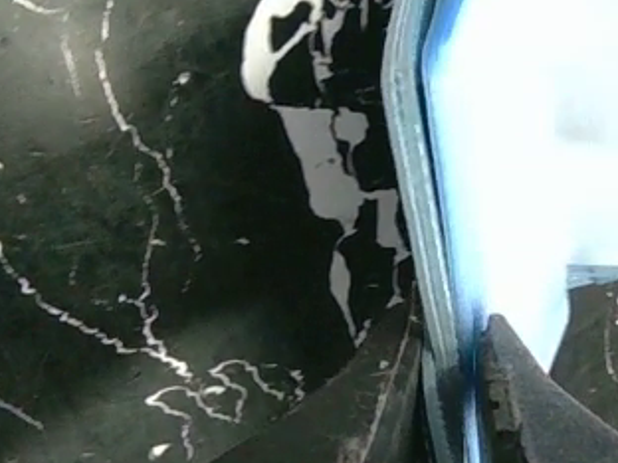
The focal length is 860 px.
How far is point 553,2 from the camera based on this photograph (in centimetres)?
16.3

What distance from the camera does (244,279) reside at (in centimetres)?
17.2

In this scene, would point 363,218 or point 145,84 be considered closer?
point 145,84

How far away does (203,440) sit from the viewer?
0.587ft

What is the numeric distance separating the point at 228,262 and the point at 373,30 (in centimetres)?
5.3

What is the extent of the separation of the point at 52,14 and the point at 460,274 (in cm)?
7.4

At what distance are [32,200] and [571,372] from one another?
155 millimetres

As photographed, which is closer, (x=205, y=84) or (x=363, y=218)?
(x=205, y=84)

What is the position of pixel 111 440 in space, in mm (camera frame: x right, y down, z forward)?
(-36, 39, 168)

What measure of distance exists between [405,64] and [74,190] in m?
0.063

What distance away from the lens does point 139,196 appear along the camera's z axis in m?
0.156

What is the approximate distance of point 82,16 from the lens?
0.465 ft

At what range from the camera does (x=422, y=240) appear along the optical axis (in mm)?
121

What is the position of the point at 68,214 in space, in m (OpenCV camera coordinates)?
(-0.039, -0.003, 0.151)

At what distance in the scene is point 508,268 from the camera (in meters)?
0.153

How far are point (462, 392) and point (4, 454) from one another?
82 millimetres

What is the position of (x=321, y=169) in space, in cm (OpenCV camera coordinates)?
(0.3, -1.2, 17.2)

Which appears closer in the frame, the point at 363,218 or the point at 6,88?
the point at 6,88

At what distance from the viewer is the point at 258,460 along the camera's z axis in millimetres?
86

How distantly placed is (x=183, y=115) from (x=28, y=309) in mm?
41

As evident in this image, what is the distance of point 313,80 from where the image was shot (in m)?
0.165
